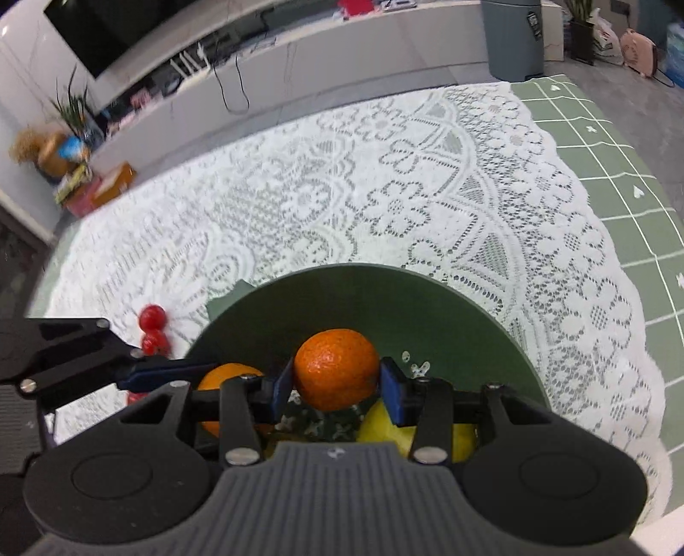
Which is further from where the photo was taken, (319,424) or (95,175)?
(95,175)

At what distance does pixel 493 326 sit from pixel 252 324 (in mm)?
129

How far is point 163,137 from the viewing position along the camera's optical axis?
1474mm

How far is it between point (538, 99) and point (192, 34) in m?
1.716

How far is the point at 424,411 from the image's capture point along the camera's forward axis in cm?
7.9

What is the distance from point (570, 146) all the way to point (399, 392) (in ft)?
1.049

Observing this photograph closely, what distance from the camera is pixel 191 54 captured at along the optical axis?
1218 millimetres

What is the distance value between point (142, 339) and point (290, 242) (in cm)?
17.6

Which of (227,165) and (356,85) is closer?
(227,165)

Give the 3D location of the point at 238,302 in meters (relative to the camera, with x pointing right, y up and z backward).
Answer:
(-0.054, -0.008, -0.173)

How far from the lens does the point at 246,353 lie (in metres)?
0.187

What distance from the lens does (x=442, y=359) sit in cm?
17.1

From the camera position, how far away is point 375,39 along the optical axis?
1050 millimetres

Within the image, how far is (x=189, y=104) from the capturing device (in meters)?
1.312

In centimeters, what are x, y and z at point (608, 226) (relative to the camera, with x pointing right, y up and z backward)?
(23.0, 5.2, -19.4)

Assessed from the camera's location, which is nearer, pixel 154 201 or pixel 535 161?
pixel 535 161

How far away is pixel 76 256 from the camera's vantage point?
51.5cm

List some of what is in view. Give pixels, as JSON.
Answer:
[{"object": "white lace cloth", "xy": [385, 193]}, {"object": "green checked mat", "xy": [620, 171]}]
